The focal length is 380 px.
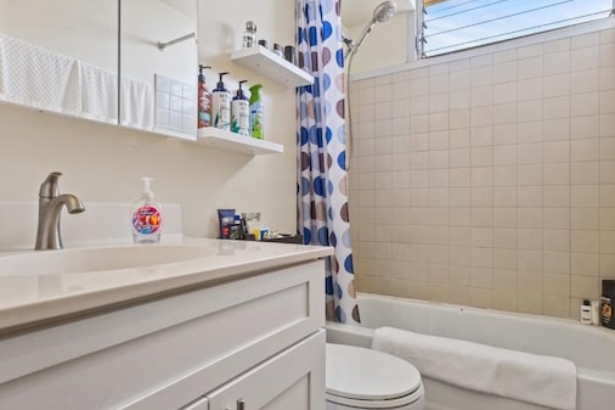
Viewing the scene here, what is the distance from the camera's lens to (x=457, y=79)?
2.28 m

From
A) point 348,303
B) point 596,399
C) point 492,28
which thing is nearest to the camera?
point 596,399

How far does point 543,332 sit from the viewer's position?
6.26ft

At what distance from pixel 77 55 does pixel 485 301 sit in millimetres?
2213

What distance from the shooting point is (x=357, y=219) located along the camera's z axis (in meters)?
2.58

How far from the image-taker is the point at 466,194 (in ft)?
7.33

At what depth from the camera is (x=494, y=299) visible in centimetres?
214

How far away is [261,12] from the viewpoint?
1.82m

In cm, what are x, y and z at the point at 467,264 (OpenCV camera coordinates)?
(91, 34, 222)

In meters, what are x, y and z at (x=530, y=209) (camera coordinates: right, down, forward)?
(1.18, 0.03, 2.08)

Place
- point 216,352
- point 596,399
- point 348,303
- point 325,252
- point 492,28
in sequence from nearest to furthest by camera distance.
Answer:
1. point 216,352
2. point 325,252
3. point 596,399
4. point 348,303
5. point 492,28

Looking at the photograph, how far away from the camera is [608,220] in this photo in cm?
192

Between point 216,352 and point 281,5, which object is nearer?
point 216,352

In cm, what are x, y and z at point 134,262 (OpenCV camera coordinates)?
(-46, 15, 97)

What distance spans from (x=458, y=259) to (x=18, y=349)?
2.21 m

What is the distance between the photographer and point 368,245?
99.7 inches

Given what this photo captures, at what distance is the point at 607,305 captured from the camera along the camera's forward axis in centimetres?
184

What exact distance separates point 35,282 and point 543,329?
7.03 feet

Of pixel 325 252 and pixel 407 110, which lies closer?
pixel 325 252

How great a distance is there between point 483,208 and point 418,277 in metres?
0.55

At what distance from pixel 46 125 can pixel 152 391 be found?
0.80 metres

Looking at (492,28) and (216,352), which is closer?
(216,352)

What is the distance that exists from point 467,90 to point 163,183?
181cm
